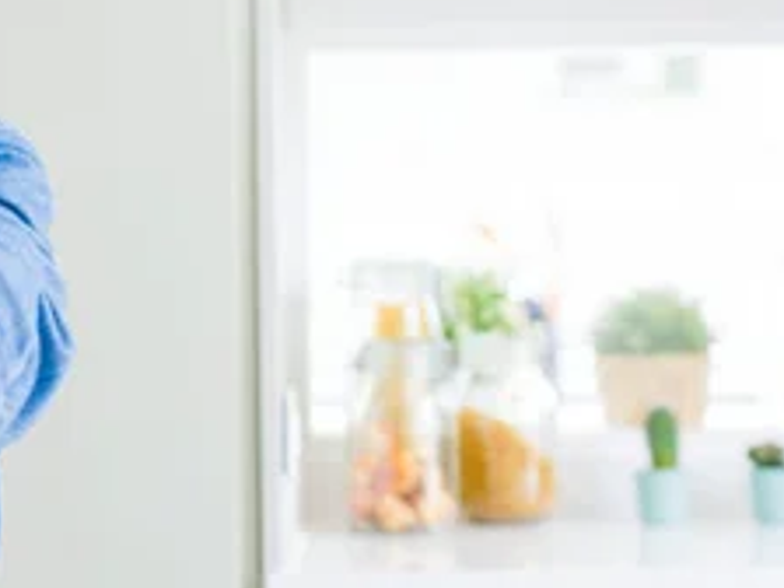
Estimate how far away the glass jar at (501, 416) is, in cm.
275.8
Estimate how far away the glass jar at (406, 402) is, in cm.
266.6
